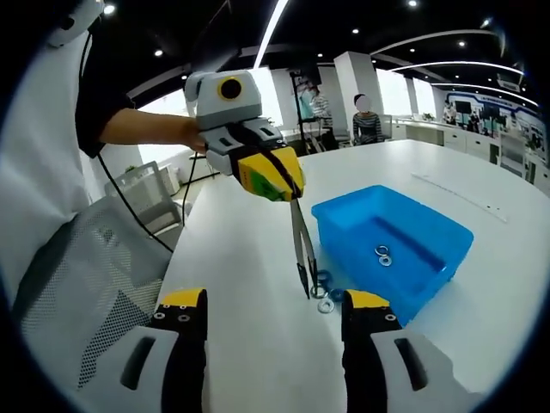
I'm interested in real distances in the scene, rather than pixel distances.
The spot at pixel (175, 233) and the spot at pixel (208, 169) are 3.25 meters apart.
The spot at pixel (175, 233) appears at a camera distance of 1.09 meters.
Seen from the camera, the spot at pixel (133, 294) lies at a depth of 0.18 meters.
The extra depth of the spot at pixel (208, 169) over the spot at pixel (421, 223) is 3.83 meters.
